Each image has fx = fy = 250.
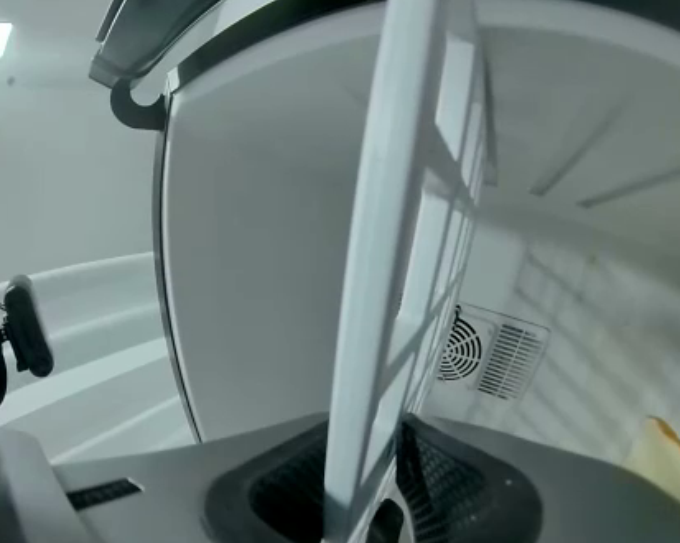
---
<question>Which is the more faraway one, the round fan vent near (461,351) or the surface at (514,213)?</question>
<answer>The round fan vent near (461,351) is more distant.</answer>
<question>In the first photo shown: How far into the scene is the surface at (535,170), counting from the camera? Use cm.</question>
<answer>I'd estimate 12cm.</answer>
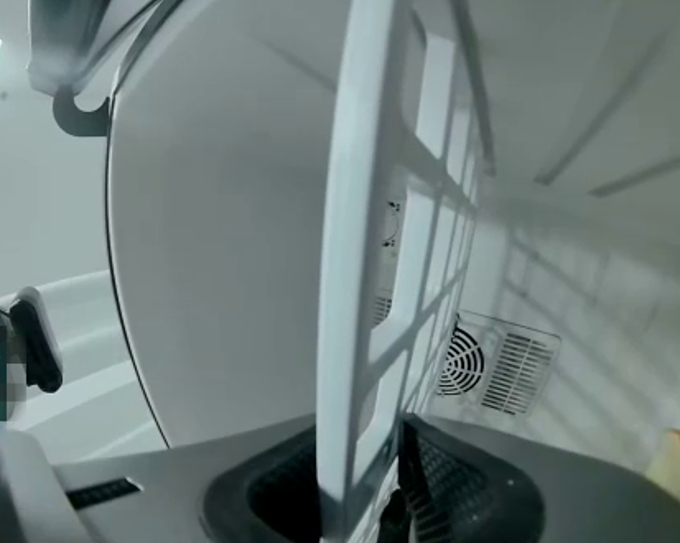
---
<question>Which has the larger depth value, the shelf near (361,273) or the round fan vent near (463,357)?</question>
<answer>The round fan vent, I'd say.</answer>
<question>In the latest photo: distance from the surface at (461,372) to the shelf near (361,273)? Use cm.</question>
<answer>My estimate is 22cm.</answer>
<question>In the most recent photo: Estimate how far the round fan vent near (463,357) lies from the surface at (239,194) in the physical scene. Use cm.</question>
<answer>roughly 23cm</answer>
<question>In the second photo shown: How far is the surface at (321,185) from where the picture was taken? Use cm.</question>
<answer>Close to 23cm.</answer>
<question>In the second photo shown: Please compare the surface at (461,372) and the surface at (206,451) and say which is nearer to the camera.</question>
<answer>The surface at (206,451), it seems.</answer>
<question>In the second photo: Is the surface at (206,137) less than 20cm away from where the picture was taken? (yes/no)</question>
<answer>yes</answer>
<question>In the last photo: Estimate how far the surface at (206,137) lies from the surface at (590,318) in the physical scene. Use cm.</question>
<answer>Straight line: 31cm.</answer>
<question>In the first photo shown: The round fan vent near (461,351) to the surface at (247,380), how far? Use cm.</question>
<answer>roughly 22cm</answer>
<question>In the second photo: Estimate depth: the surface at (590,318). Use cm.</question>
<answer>About 14cm from the camera.</answer>
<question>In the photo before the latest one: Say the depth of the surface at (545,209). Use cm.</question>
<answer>17cm, roughly.</answer>
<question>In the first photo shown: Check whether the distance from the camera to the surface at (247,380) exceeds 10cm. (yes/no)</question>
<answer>yes</answer>
